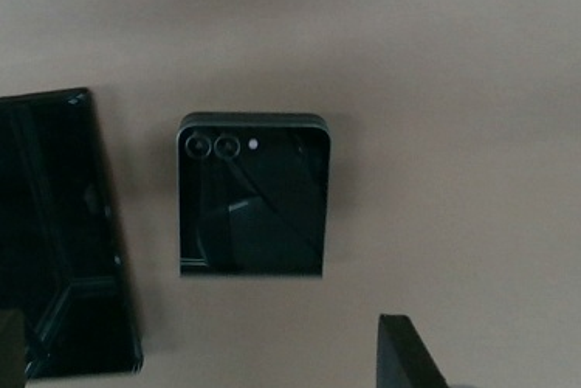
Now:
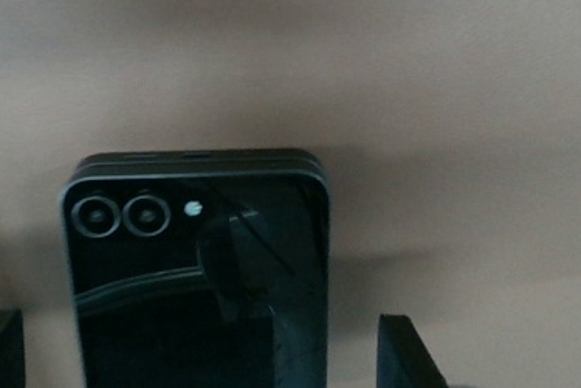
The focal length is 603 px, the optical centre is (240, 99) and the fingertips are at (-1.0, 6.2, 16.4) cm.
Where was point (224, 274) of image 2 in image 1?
[268, 179]
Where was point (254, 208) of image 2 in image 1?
[288, 146]
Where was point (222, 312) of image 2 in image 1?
[266, 201]
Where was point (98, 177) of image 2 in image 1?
[199, 124]
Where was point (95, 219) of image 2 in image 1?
[197, 147]
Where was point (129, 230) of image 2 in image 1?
[216, 154]
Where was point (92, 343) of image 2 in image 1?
[188, 216]
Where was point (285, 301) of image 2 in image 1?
[302, 202]
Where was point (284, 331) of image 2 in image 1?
[299, 219]
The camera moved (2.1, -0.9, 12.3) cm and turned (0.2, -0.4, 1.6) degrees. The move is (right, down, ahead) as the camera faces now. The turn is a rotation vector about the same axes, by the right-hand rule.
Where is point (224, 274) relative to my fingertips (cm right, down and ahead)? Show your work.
In image 1: (268, 179)
Lens distortion: small
With the camera's turn undone = (268, 179) rotated by (-0.2, 0.4, -1.6) degrees = (274, 180)
Disparity in y = 180 - 274 = -94 px
Pixels from centre = 180 - 99 = 81 px
Depth = (focal length * move down - pixels from centre * move ahead) / disparity = (603 * (-0.9) - 81 * 12.3) / (-94) = (-542.7 - 996.3) / (-94) = -1539 / (-94) = 16.4 cm
Right of the camera = (x - centre x) * depth / focal length = (224 - 240) * 16.4 / 603 = -0.4 cm
Down from the camera = (y - centre y) * depth / focal length = (274 - 99) * 16.4 / 603 = 4.8 cm
Offset = (right, down, depth) - fingertips = (-0.4, 4.8, 16.4) - (-1.0, 6.2, 16.4) = (0.6, -1.4, 0.0) cm
Between the fingers? maybe
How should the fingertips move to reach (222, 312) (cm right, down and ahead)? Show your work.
In image 1: (266, 201)
Lens distortion: small
With the camera's turn undone = (266, 201) rotated by (-0.2, 0.4, -1.6) degrees = (273, 202)
Disparity in y = 202 - 312 = -110 px
Pixels from centre = 202 - 99 = 103 px
Depth = (focal length * move down - pixels from centre * move ahead) / disparity = (603 * (-0.9) - 103 * 12.3) / (-110) = (-542.7 - 1266.9) / (-110) = -1809.6 / (-110) = 16.5 cm
Right of the camera = (x - centre x) * depth / focal length = (222 - 240) * 16.5 / 603 = -0.5 cm
Down from the camera = (y - centre y) * depth / focal length = (312 - 99) * 16.5 / 603 = 5.8 cm
Offset = (right, down, depth) - fingertips = (-0.5, 5.8, 16.5) - (-1.0, 6.2, 16.4) = (0.5, -0.4, 0.1) cm
Between the fingers? yes
